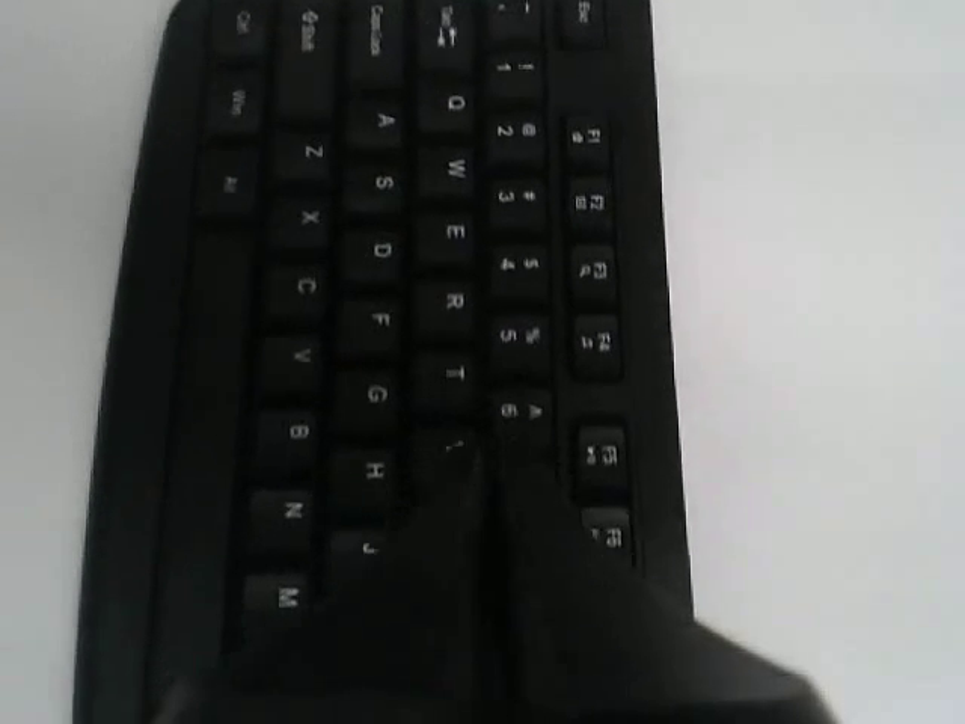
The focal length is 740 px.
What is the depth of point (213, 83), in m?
0.20
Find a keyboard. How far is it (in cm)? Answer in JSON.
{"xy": [394, 263], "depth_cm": 19.0}
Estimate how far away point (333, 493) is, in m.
0.18
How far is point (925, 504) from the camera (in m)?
0.20
